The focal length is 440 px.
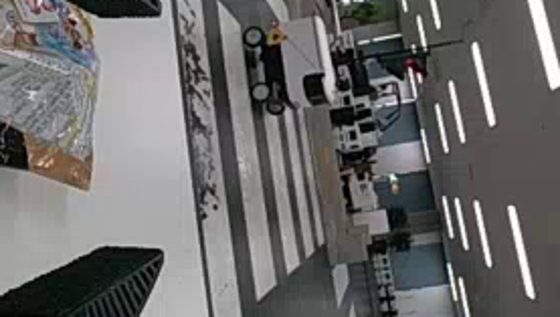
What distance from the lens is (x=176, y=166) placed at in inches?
22.92

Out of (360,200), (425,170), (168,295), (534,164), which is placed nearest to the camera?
(168,295)

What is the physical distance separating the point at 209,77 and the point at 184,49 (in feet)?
1.099

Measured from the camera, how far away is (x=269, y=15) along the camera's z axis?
524.3 cm

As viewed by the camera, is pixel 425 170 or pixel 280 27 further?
pixel 425 170

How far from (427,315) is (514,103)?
29.957 feet

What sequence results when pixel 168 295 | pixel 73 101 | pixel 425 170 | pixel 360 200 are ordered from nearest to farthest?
pixel 73 101, pixel 168 295, pixel 360 200, pixel 425 170

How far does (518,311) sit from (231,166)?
18.852 ft

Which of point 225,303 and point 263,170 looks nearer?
point 225,303

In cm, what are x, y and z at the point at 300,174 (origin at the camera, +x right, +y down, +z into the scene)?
(25.7, 19.3, 542.3)

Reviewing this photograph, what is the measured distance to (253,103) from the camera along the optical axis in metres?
3.881

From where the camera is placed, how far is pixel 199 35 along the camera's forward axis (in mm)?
2865

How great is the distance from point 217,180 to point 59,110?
2.494 meters

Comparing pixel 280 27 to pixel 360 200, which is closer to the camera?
pixel 280 27

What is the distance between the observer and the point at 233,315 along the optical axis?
2.669 metres

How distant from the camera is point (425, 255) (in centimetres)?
1244.3

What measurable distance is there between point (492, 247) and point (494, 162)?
5.916 feet

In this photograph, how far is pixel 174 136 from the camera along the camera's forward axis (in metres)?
0.589

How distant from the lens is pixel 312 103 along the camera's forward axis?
12.862 feet

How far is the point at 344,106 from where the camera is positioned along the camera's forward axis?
30.584 feet

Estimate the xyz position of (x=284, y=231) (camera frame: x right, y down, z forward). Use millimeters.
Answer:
(46, 670, 4142)

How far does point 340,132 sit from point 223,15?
243.82 inches

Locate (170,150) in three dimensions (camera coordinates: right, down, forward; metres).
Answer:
(-0.137, -0.011, 0.573)
